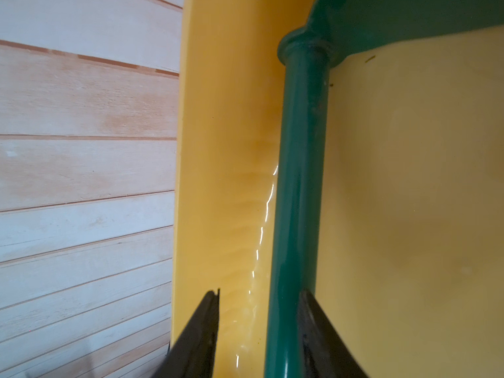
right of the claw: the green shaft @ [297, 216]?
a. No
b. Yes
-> b
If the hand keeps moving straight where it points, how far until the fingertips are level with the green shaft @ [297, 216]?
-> 0.017 meters
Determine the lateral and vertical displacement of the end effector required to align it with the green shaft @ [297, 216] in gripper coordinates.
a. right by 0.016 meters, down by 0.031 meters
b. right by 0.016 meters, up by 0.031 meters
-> b
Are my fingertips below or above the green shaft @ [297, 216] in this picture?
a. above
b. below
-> b
